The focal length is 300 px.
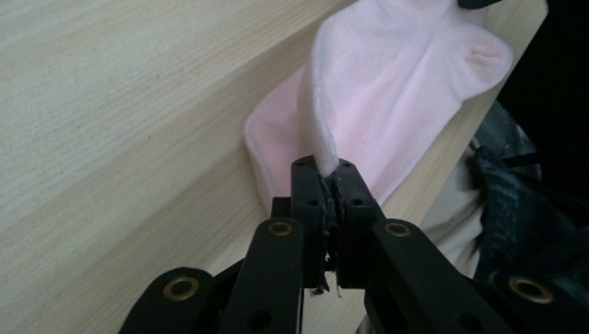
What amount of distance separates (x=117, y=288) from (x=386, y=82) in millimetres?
152

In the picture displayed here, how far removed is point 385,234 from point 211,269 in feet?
0.28

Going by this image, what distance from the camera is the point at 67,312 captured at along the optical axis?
0.10 metres

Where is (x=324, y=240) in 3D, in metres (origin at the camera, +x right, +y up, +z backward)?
(0.008, -0.020, -0.083)

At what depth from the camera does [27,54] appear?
4.59 inches

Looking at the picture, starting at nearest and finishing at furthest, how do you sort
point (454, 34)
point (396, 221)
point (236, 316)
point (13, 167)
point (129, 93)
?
point (236, 316), point (396, 221), point (13, 167), point (129, 93), point (454, 34)

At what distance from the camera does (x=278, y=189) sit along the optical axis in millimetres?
128

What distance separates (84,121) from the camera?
0.393ft

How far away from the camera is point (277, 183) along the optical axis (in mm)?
130

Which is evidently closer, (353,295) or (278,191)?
(278,191)

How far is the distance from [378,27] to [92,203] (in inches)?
6.27

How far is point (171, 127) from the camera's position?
0.440 feet

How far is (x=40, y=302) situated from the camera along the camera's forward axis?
0.335 feet

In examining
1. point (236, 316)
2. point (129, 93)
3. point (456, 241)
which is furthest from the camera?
point (456, 241)

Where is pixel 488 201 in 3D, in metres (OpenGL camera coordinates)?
(0.158, -0.028, -0.245)

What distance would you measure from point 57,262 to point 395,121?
15.4 centimetres

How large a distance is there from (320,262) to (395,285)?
0.079 ft

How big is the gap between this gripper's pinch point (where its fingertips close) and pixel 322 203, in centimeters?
3.2

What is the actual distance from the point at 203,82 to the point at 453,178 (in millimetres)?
207

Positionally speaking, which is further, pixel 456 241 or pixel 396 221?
pixel 456 241

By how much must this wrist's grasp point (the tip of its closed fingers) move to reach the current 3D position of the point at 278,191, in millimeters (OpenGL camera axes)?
(-16, -3, -14)

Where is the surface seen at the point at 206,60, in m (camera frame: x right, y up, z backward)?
(-0.044, 0.053, -0.149)

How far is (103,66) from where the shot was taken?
128mm

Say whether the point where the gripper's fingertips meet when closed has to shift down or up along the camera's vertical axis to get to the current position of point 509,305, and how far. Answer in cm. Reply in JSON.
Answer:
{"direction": "down", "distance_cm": 1.8}

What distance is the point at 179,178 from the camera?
13.1 cm

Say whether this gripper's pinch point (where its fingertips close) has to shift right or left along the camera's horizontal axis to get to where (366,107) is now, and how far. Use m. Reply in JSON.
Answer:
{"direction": "right", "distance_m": 0.025}

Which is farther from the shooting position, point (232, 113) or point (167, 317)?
point (232, 113)
